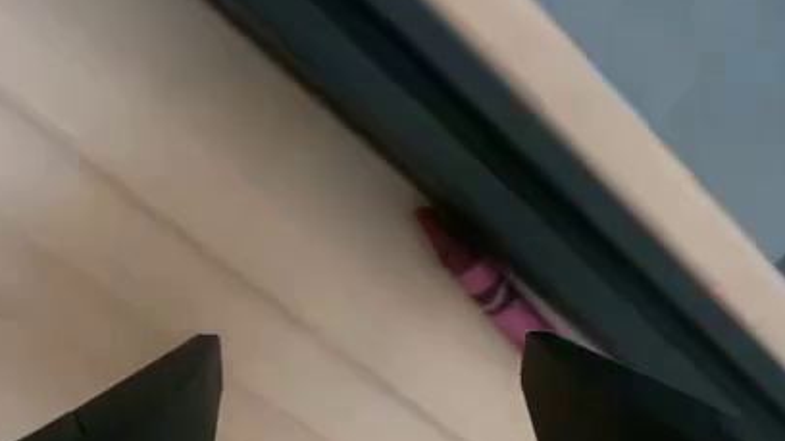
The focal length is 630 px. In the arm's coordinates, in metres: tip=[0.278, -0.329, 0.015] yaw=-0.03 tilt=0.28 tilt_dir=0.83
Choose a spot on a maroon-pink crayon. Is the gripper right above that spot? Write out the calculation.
Maroon-pink crayon: pixel (476, 272)
Where the gripper would land: (358, 329)
Offset right in the image ≈ 0.023 m
Offset up in the image ≈ 0.012 m
Image right, in the arm's axes = (cos(yaw), sin(yaw)) = (cos(-0.03), sin(-0.03)) = (1.000, -0.030)
Image up, in the arm's axes = (-sin(yaw), cos(yaw)) = (0.030, 1.000)
Move = offset right * image right + offset up * image up = 0.023 * (1.000, -0.030) + 0.012 * (0.030, 1.000) = (0.023, 0.011) m
Goal = tip + move = (0.278, -0.329) + (0.023, 0.011) = (0.301, -0.318) m
Distance to move = sqrt(0.023^2 + 0.011^2) = 0.025 m
Lined up (within 0.02 m)? 0.025 >= 0.02, so no
